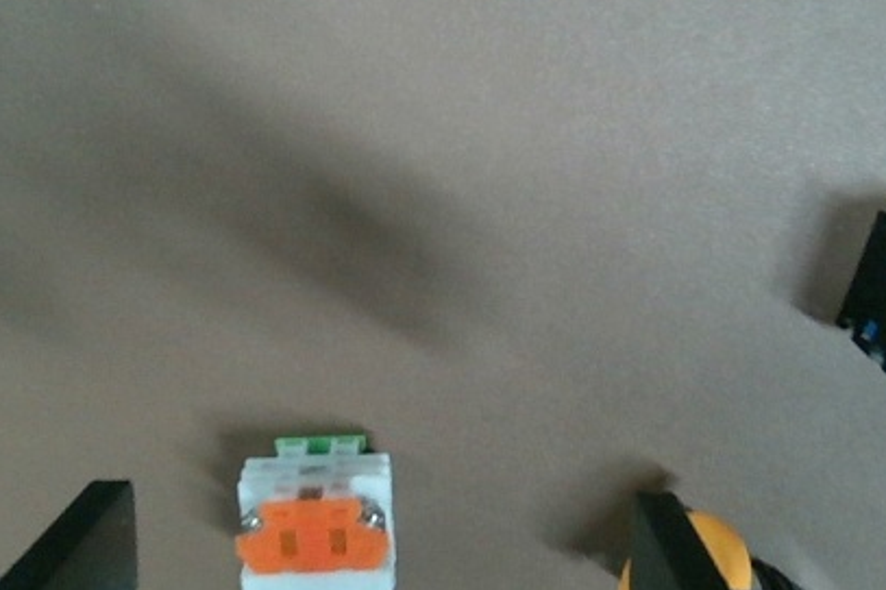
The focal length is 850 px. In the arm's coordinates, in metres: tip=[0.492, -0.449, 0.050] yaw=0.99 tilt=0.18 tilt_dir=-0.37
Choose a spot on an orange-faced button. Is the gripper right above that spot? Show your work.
Orange-faced button: at (314, 543)
Going straight down, the gripper lands at: (389, 403)
Gap right in the image ≈ -0.017 m
Gap up in the image ≈ -0.021 m
Image right, in the arm's axes = (cos(yaw), sin(yaw)) = (cos(0.99), sin(0.99)) = (0.549, 0.836)
Image up, in the arm's axes = (-sin(yaw), cos(yaw)) = (-0.836, 0.549)
Move = gap right * image right + gap up * image up = -0.017 * (0.549, 0.836) + (-0.021) * (-0.836, 0.549) = (0.008, -0.026) m
Target = tip + move = (0.492, -0.449) + (0.008, -0.026) = (0.500, -0.475) m
Distance to move = sqrt(0.008^2 + (-0.026)^2) = 0.027 m
Lined up (within 0.02 m)? 0.027 >= 0.02, so no
